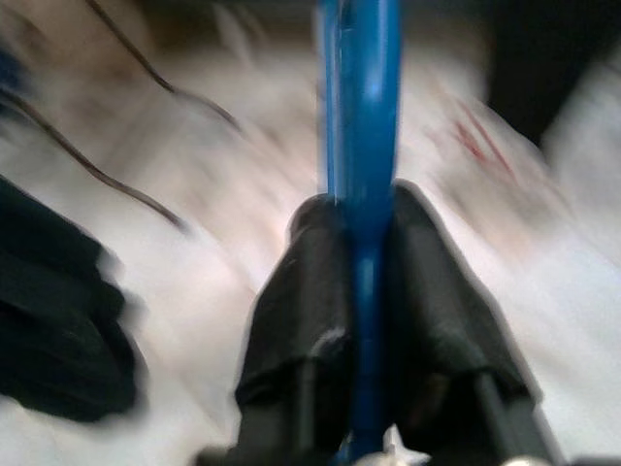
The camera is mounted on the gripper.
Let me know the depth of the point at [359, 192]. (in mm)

About 71 millimeters.

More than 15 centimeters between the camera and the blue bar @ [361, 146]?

No.

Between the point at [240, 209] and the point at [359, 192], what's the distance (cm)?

Close to 96.9 centimeters.

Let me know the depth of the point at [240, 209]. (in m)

Roughly 1.020 meters.

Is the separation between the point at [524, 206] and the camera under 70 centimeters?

No.

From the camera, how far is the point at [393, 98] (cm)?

Roughly 6.8 centimeters.

